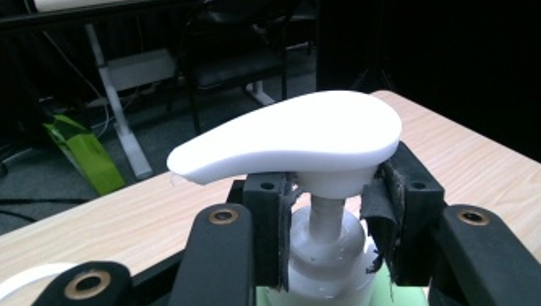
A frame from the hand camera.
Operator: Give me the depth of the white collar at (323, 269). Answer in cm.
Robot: 11.7 centimeters.
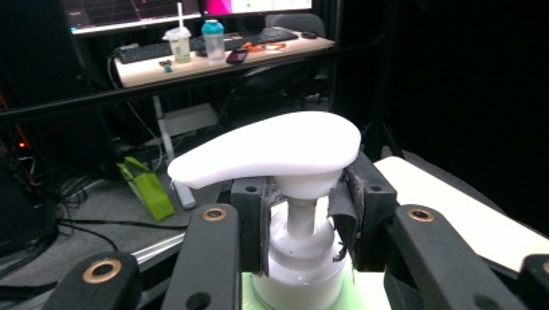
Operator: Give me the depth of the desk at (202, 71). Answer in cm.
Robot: 116.6 centimeters.
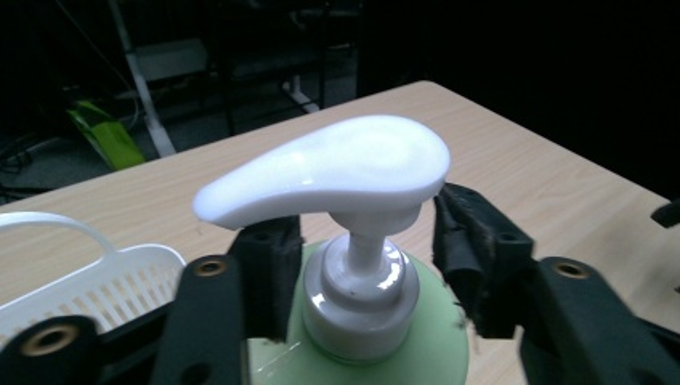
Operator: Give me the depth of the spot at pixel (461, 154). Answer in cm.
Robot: 51.7 centimeters.
